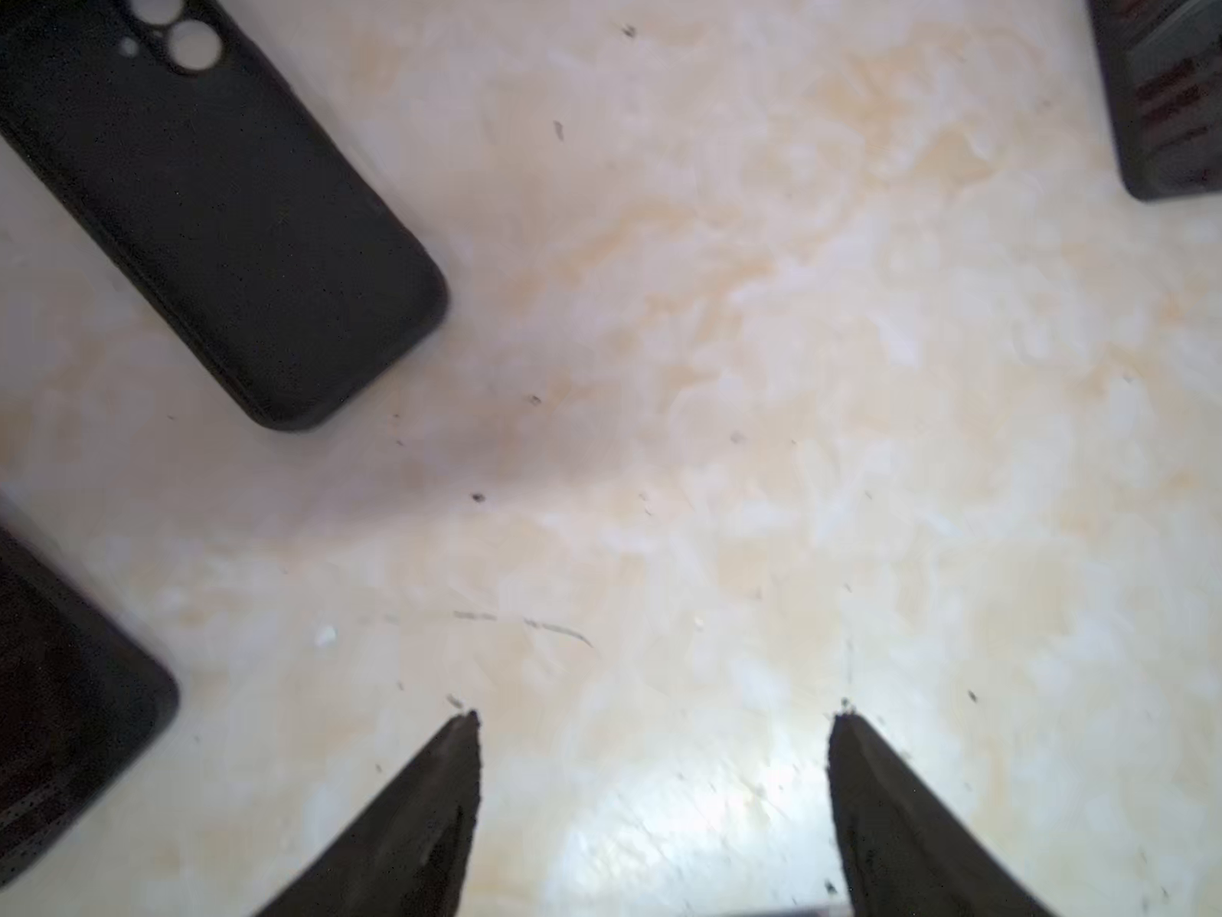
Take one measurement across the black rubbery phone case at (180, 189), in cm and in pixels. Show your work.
Real size ≈ 7.5 cm
Opposite edges: (108, 254), (292, 92)
Size in the image = √((292 − 108)² + (254 − 92)²) = 245 px
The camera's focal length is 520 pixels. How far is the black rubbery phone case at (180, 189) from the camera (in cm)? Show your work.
Distance = focal length × real size / size in the image = 520 × 7.5 / 245 = 15.9 cm
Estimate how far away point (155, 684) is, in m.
0.159
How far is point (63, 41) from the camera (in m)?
0.165
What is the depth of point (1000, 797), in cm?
20.9
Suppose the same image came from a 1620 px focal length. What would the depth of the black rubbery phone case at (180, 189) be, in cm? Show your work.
Distance = focal length × real size / size in the image = 1620 × 7.5 / 245 = 49.6 cm
